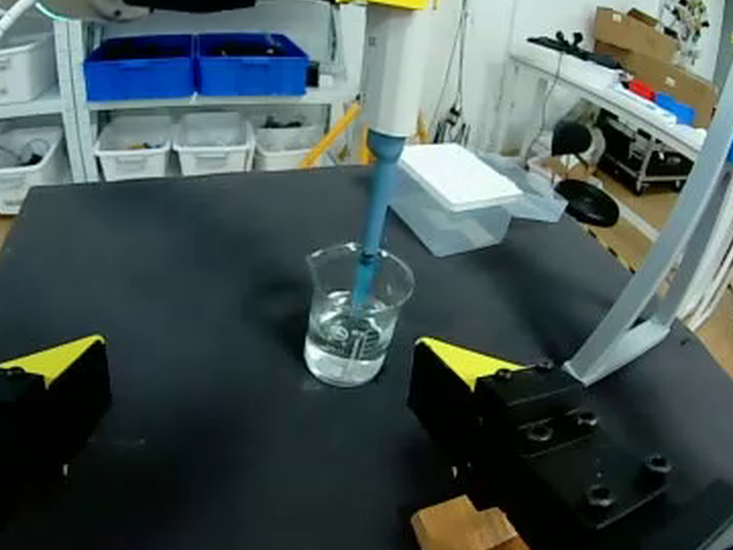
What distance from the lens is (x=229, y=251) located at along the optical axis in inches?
15.38

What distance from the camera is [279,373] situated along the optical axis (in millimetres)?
298

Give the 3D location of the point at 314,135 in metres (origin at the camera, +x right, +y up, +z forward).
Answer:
(-0.238, 0.662, 1.960)

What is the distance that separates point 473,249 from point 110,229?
0.383m

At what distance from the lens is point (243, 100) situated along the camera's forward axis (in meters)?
1.502

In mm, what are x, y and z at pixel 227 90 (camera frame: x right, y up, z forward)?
(-496, 669, 1401)

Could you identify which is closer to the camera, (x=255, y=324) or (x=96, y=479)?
(x=96, y=479)

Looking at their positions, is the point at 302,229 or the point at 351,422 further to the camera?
the point at 302,229

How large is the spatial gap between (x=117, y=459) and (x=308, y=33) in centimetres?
214.2

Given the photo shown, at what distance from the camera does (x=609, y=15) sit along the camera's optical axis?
2287mm

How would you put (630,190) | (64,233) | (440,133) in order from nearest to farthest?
(64,233) < (440,133) < (630,190)

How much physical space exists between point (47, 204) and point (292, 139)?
1.597 m

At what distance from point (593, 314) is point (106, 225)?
51.2 cm

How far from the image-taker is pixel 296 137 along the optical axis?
1890 millimetres

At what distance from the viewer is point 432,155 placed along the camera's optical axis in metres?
0.478

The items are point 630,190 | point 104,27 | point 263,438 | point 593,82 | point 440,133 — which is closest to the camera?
point 263,438

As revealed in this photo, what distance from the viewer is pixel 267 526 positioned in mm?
211

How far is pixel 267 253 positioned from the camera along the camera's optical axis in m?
0.399

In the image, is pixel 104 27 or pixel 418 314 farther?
pixel 104 27

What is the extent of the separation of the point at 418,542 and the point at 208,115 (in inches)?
77.74

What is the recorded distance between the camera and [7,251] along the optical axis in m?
0.312

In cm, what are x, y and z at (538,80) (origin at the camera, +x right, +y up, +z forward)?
(119.3, 117.7, 246.0)

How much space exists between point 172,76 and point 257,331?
4.406ft
